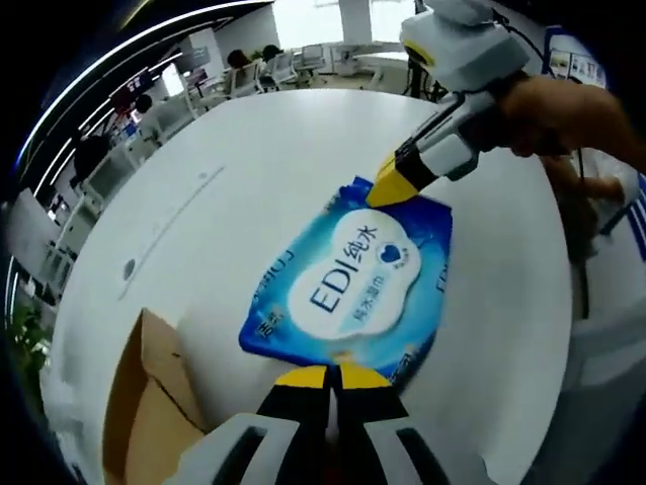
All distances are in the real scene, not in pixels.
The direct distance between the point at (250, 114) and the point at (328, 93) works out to 22.8 cm.
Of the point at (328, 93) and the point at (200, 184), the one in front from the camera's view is the point at (200, 184).
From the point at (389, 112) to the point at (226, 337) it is 48.1 cm.
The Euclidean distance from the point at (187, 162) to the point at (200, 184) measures 16.1 cm.
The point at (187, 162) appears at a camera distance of 41.2 cm.
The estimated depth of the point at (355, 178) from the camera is 19.0 cm.
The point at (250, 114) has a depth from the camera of 50.9 cm.
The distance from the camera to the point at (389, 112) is 38.3 cm.
